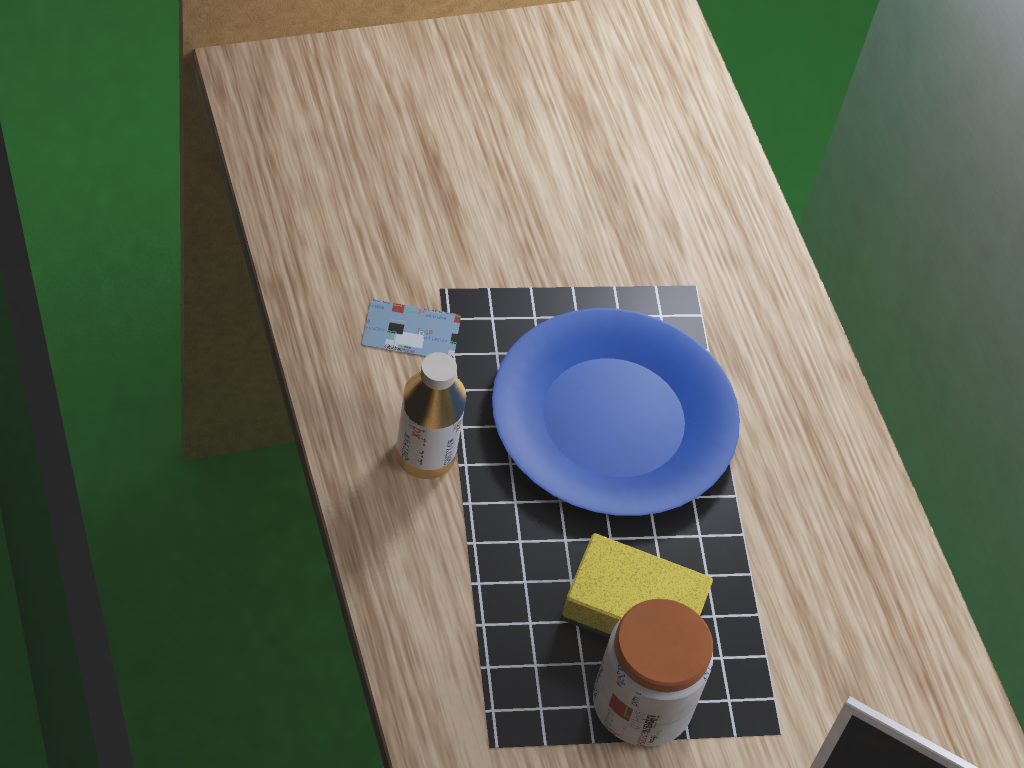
Operator: how far is the plate near (x=616, y=411) from the bottle near (x=431, y=418) in real life
Give it in meters.
Robot: About 0.22 m
Operator: how far is the sponge near (x=626, y=585) from the jar near (x=653, y=672) in real life
Give it in meters.
Robot: About 0.14 m
Operator: how far is point (x=96, y=377) from point (x=533, y=361) in real life
Give it in meters.
Robot: About 1.04 m
Operator: how far is point (x=667, y=368) from point (x=1000, y=349) in real life
Give it in meters.
Robot: About 0.49 m
